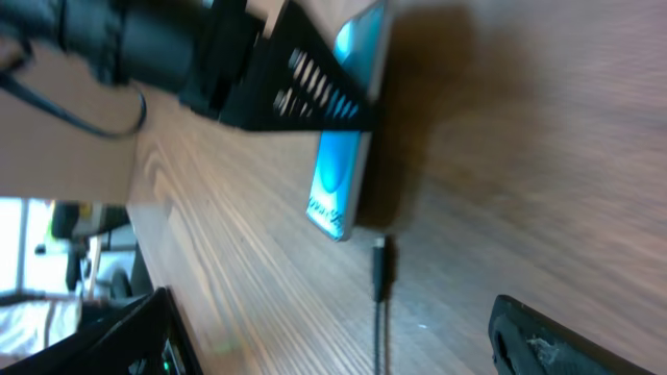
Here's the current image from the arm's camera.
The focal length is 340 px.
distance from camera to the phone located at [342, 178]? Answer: 8.0 inches
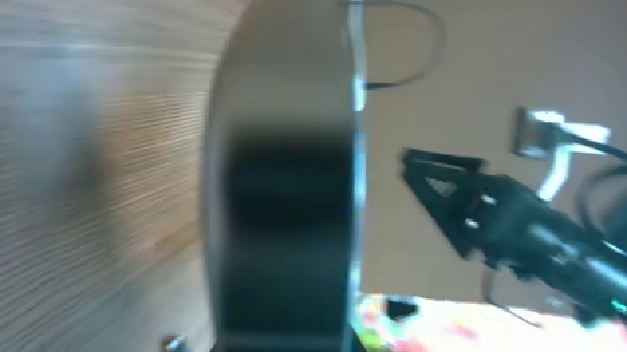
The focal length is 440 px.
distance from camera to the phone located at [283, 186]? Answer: 1.9 inches
